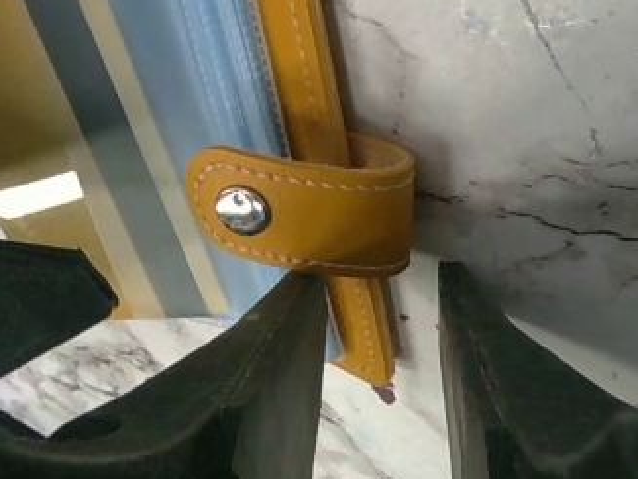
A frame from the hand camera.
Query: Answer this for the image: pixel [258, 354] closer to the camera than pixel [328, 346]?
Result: Yes
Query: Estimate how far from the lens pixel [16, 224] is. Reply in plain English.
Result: About 18.6 cm.
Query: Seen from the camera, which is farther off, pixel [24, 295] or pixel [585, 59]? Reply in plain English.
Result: Pixel [24, 295] is the more distant one.
